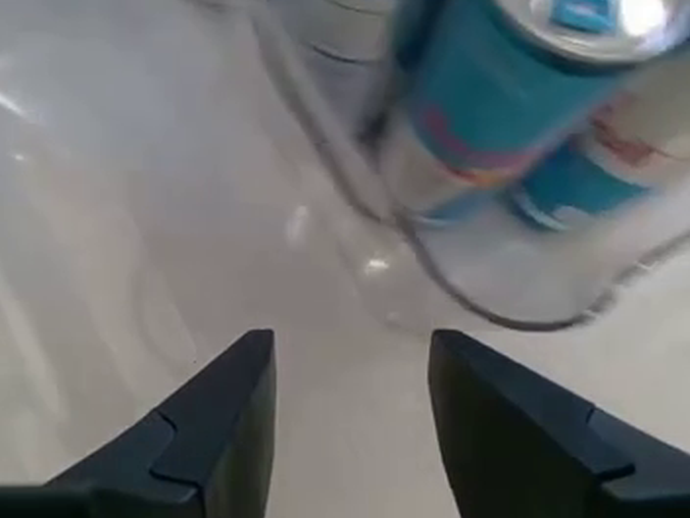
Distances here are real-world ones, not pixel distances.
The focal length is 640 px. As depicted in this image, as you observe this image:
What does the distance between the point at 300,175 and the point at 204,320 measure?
7.4 cm

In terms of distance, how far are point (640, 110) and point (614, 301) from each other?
108 mm

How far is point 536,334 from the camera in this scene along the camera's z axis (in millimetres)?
270

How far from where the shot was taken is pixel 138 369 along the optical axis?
0.243 m

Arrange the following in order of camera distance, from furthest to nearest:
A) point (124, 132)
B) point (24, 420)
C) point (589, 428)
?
point (124, 132), point (24, 420), point (589, 428)

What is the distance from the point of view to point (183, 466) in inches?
2.41

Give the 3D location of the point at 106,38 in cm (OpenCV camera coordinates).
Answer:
(-10.6, -9.8, 27.3)

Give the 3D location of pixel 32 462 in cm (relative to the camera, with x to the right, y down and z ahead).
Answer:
(-11.6, 7.5, 22.9)

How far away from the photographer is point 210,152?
26.8cm

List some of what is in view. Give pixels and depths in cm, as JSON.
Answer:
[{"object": "blue cans", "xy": [545, 50], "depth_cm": 15.2}]

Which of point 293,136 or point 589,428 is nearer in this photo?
point 589,428

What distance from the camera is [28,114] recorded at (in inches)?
10.23

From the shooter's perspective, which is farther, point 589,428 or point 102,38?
point 102,38

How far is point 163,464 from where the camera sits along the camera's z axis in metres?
0.061

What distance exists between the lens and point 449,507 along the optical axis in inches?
9.78

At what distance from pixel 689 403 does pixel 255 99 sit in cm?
22.3

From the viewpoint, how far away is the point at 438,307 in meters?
0.267

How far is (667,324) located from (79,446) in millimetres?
244
